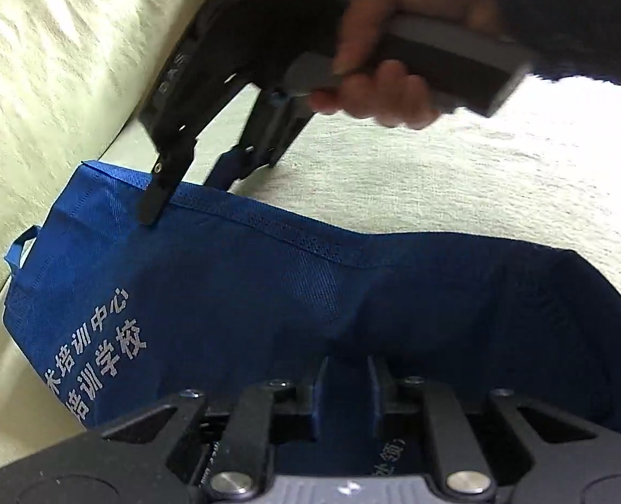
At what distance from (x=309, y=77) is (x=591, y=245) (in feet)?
0.662

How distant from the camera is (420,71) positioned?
200 mm

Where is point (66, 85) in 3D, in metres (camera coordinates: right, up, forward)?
(-0.322, 0.218, 0.422)

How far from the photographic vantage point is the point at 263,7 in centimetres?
18.5

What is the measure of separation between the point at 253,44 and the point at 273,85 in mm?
39

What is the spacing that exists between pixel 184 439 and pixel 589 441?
8.3 centimetres

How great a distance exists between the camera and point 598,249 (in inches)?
7.98

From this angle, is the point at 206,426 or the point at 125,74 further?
the point at 125,74

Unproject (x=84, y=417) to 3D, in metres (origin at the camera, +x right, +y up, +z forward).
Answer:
(-0.138, -0.095, 0.199)

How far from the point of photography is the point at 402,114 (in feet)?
0.710

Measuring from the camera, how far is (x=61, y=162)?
1.428 feet

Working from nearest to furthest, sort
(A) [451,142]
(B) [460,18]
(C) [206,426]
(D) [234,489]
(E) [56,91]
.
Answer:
1. (D) [234,489]
2. (C) [206,426]
3. (B) [460,18]
4. (A) [451,142]
5. (E) [56,91]

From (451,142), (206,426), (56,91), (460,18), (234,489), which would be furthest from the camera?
(56,91)

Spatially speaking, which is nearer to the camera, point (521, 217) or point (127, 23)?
point (521, 217)

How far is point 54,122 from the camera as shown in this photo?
1.366 feet

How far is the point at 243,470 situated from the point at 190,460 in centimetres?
1.9

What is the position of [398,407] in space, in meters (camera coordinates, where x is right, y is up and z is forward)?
(0.022, -0.040, 0.096)

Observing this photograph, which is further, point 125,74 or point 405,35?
point 125,74

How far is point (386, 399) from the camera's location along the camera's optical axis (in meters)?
0.100

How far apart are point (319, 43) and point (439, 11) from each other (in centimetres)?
7.3

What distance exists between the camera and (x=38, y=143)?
0.402 metres

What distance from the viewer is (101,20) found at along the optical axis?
1.465 feet

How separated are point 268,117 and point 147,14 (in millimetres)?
441
